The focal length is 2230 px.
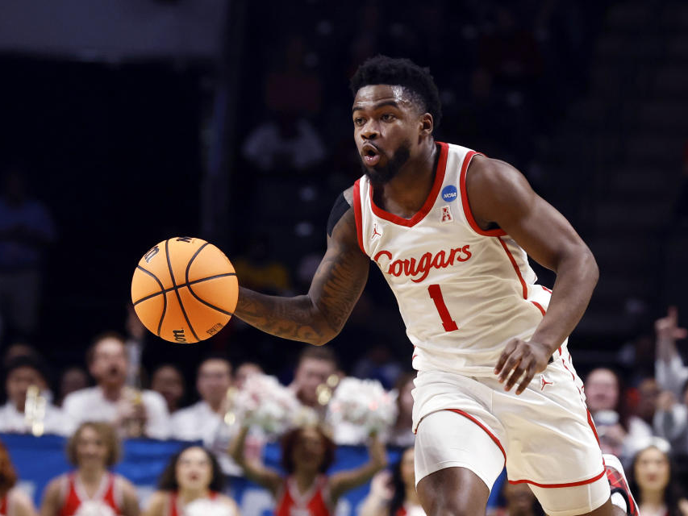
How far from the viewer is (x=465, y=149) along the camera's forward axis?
30.0ft

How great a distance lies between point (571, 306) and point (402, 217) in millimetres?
1137

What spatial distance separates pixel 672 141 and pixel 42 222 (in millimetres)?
7773

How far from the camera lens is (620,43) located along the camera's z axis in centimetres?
2777

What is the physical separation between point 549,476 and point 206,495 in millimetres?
6290

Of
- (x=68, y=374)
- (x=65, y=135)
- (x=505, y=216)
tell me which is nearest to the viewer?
(x=505, y=216)

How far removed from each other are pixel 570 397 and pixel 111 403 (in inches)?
328

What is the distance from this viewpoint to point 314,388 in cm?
1698

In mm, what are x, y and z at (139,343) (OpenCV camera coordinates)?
(-1737, 731, 19008)

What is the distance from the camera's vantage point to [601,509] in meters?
9.34

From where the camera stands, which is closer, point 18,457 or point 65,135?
point 18,457

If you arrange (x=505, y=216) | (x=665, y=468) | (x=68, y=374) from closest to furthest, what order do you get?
(x=505, y=216), (x=665, y=468), (x=68, y=374)

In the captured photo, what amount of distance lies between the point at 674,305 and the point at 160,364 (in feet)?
17.2

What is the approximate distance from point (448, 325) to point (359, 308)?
12.1 meters

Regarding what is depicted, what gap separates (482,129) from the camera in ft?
74.5

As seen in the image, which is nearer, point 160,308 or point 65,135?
point 160,308

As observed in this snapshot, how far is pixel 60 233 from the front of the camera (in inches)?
1001

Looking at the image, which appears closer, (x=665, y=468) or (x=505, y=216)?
(x=505, y=216)

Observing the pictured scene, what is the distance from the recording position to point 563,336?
8.05 m

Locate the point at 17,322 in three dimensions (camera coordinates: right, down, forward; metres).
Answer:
(-3.32, 0.65, 22.67)

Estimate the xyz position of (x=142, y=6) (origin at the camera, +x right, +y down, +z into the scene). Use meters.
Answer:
(-2.23, -2.78, 24.66)

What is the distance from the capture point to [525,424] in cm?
898

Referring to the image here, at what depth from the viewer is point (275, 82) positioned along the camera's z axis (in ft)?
78.5
